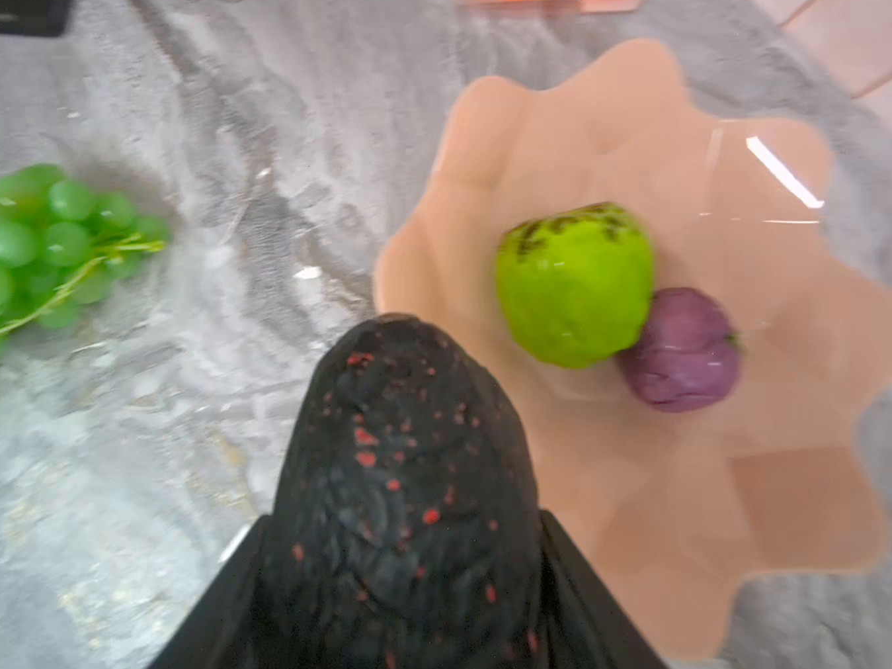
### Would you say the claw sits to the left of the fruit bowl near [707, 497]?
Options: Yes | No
Yes

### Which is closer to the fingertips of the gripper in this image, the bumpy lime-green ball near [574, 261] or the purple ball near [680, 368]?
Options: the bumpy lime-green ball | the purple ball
the bumpy lime-green ball

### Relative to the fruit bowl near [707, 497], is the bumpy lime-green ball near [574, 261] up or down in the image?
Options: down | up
up

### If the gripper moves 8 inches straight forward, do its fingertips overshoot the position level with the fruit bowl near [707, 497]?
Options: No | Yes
Yes

